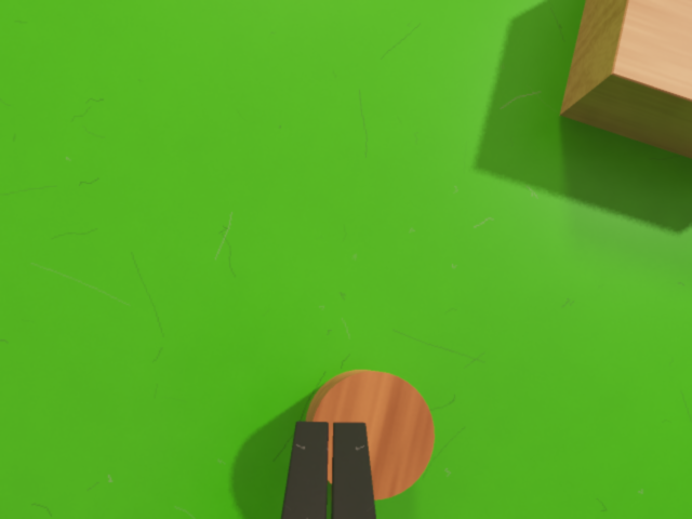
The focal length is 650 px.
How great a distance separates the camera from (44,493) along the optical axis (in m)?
0.18

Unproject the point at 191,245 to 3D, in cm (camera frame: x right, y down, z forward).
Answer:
(-4.6, -0.4, 19.3)

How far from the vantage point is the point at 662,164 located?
218 mm

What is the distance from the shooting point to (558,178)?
0.695 ft

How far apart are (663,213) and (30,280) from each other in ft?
0.65

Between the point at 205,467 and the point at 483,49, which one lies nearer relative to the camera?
the point at 205,467

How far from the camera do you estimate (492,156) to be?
210mm

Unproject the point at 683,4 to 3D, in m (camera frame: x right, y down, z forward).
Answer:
(0.099, -0.074, 0.190)

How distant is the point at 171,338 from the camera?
18.8 cm

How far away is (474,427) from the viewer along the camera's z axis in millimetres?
196

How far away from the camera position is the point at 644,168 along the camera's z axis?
8.54 inches

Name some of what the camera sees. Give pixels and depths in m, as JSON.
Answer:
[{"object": "cylinder", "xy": [387, 425], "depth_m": 0.172}]

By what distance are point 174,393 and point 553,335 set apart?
0.12 m

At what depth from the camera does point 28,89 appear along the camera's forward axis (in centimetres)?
19.3

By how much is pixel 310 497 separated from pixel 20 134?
0.472 feet

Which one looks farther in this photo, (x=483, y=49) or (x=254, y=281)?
(x=483, y=49)

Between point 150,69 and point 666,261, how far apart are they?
175mm
